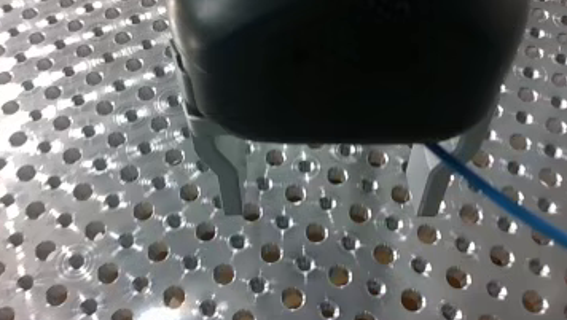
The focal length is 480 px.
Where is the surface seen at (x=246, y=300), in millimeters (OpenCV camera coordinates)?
(-14, 53, 181)

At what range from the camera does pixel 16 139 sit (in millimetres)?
223

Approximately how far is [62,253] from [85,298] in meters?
0.02

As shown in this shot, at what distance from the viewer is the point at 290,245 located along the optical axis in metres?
0.19

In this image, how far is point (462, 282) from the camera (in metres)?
0.18

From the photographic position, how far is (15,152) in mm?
219

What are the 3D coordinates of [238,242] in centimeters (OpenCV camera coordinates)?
(-1.8, 3.3, 19.3)

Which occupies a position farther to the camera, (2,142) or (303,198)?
(2,142)

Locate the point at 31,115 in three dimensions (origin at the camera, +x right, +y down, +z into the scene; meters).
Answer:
(-0.117, -0.021, 0.230)

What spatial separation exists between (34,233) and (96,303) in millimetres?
42

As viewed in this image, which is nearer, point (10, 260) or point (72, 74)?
point (10, 260)

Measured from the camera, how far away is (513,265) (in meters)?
0.18

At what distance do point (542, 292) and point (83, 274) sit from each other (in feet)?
0.57

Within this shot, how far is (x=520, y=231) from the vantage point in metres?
0.19

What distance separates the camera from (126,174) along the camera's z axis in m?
0.21

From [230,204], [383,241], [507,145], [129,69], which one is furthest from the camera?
[129,69]

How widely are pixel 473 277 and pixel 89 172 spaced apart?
0.16m

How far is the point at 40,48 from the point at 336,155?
161 mm

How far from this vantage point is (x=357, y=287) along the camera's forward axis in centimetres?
18.1

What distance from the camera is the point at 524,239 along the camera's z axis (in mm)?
188

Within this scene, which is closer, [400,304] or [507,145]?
[400,304]

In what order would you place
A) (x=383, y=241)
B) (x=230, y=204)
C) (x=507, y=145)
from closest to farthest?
(x=230, y=204) < (x=383, y=241) < (x=507, y=145)
